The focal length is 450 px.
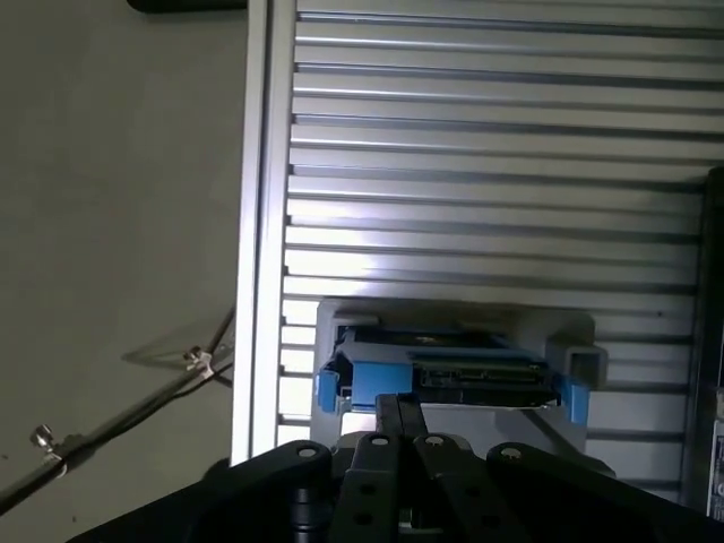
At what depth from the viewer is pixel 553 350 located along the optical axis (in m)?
0.331

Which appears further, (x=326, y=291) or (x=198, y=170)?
(x=198, y=170)

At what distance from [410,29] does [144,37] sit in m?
1.090

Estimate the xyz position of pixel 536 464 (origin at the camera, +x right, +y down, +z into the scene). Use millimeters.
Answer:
(42, 45, 108)

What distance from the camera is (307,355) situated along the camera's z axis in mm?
356

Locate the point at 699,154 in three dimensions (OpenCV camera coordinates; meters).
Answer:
(0.266, -0.097, 0.349)

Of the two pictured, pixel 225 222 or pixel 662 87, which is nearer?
pixel 662 87

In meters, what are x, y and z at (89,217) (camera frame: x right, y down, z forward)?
(-0.711, -0.157, 1.162)

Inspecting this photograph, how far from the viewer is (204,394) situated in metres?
1.171

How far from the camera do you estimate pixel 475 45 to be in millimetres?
352

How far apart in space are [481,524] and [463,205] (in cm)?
29.7

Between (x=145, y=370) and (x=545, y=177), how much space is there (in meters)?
1.133

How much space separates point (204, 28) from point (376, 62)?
1013 millimetres

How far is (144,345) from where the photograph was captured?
1167 millimetres

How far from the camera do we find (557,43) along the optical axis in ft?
1.148

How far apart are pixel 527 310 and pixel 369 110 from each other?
202 mm

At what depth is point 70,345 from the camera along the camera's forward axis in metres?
1.173

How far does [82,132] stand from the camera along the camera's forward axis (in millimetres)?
1160

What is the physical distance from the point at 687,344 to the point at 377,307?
249mm

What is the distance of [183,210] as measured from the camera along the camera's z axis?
1156 mm

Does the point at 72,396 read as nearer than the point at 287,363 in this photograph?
No
